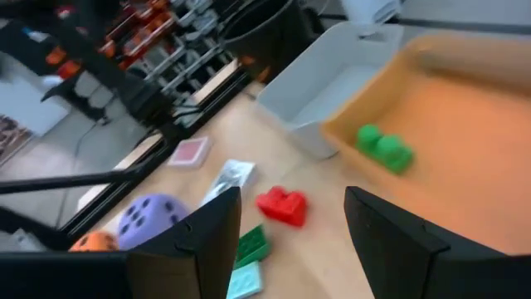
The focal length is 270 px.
Operator: Does aligning the hand with the small green brick at <253, 244> involve moving right? (Y/N)
Robot: N.
Operator: Tool tip moves 11cm along its heading. Still short of the small green brick at <253, 244> afterwards? (Y/N)
Robot: Y.
